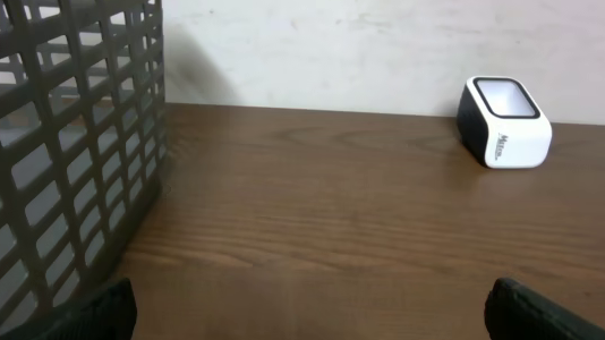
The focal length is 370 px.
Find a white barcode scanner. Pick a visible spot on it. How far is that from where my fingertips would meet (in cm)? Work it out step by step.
Where the fingertips would meet: at (306, 297), depth ≈ 9.5 cm
White barcode scanner: at (504, 127), depth ≈ 45.6 cm
Ahead = object depth - fingertip depth = 45.6 - 9.5 = 36.1 cm
Right of the fingertips ≈ 24.3 cm
Down from the fingertips ≈ -8.3 cm
Total distance = √(ahead² + right² + down²) = √(36.1² + 24.3² + (-8.3)²) = 44.3 cm
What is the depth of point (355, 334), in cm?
27.1
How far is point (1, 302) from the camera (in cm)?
17.4
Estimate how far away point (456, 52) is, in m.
0.57
